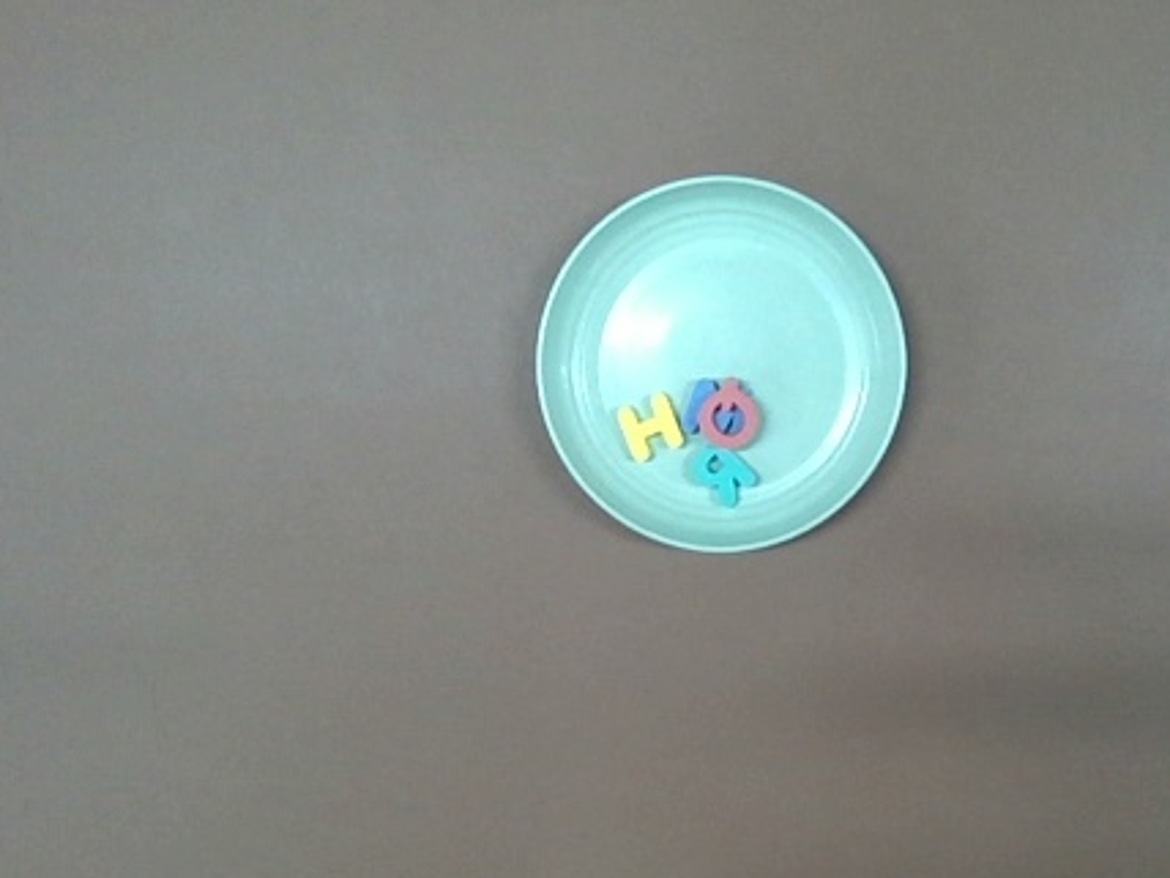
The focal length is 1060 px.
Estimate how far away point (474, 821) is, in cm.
64.6
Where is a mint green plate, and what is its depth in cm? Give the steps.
Position in the image: (714, 277)
Edge pixels: (721, 179), (721, 551)
Size in the image = 551 - 179 = 372 px
True size: about 20.0 cm
Distance = focal length * true size / size in the image = 1060 * 20.0 / 372 = 57.0 cm
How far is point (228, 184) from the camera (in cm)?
58.2
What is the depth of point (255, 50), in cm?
57.0
